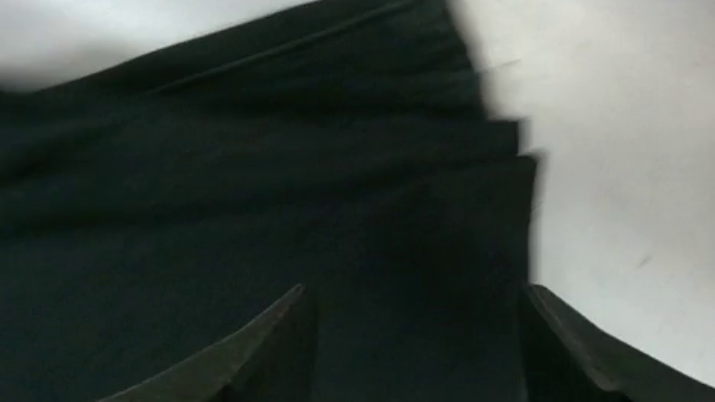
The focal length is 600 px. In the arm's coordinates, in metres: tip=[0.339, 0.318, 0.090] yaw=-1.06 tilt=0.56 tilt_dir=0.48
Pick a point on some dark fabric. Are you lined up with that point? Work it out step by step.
Dark fabric: at (127, 209)
Where the gripper would land: (411, 204)
Gap right in the image ≈ -0.106 m
Gap up in the image ≈ 0.002 m
Image right, in the arm's axes = (cos(yaw), sin(yaw)) = (cos(-1.06), sin(-1.06)) = (0.489, -0.872)
Image up, in the arm's axes = (-sin(yaw), cos(yaw)) = (0.872, 0.489)
Move = gap right × image right + gap up × image up = -0.106 × (0.489, -0.872) + 0.002 × (0.872, 0.489) = (-0.050, 0.093) m
New position = tip + move = (0.339, 0.318) + (-0.050, 0.093) = (0.289, 0.411) m
Distance to move = √((-0.050)² + 0.093²) = 0.106 m
Lined up (within 0.02 m)? 0.106 ≥ 0.02, so no
